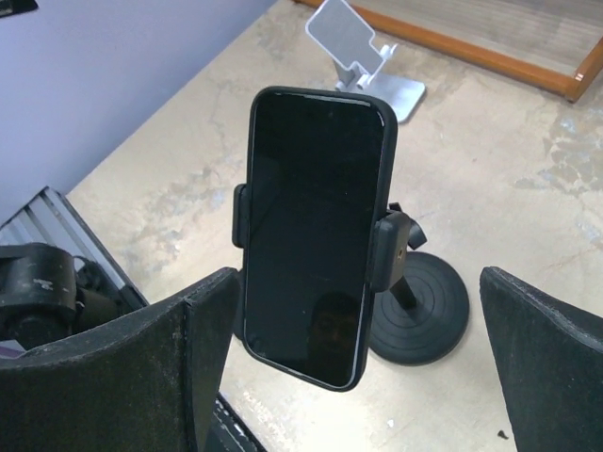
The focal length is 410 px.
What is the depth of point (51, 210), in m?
0.603
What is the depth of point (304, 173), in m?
0.197
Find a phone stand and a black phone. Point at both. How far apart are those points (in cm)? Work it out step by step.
Phone stand: pixel (340, 32), depth: about 46.5 cm
Black phone: pixel (324, 132), depth: about 18.8 cm
Gap in the image plane: about 18.3 cm
Depth gap = 46.5 - 18.8 = 27.7 cm
Distance = sqrt(gap in the image plane^2 + depth gap^2) = sqrt(18.3^2 + 27.7^2) = 33.2 cm
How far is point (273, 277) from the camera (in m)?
0.217
